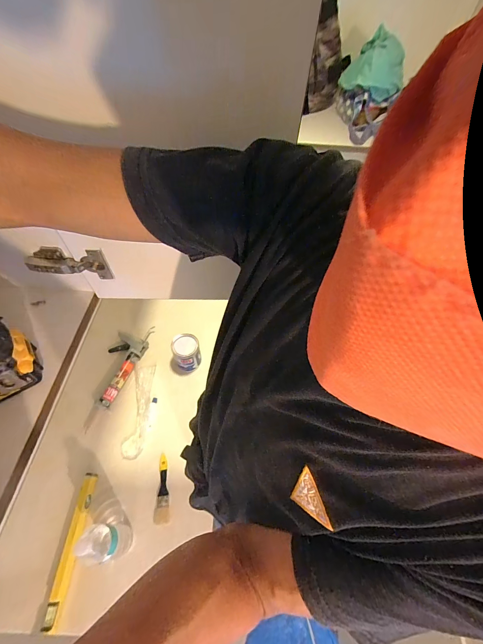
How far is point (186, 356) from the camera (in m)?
1.016
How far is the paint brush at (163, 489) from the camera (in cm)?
85.6
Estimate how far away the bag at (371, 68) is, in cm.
99.0
